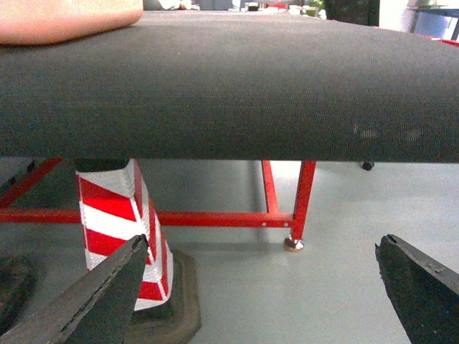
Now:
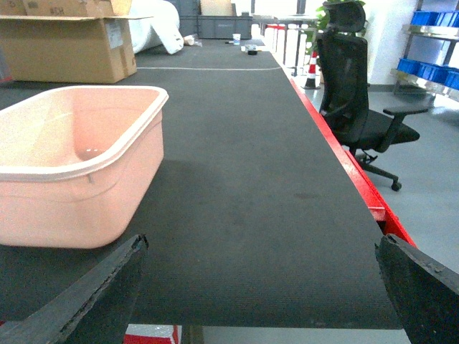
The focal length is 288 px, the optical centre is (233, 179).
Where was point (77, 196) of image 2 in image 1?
out of view
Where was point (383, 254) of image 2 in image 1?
on the gripper
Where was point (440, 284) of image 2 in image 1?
on the gripper
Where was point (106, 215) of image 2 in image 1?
out of view
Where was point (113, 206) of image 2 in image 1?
out of view
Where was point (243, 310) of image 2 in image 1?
[252, 92]
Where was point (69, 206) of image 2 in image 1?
out of view
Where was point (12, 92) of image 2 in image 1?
out of view
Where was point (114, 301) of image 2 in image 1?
on the gripper
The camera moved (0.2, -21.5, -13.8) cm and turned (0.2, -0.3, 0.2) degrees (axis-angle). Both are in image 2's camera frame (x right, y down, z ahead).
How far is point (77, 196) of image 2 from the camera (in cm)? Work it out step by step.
Match in image 1: out of view, so can't triangulate
Estimated depth ≈ 31.5 cm
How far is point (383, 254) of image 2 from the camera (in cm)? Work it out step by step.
Match in image 1: it moves with the camera, so can't triangulate
Estimated depth ≈ 9.7 cm
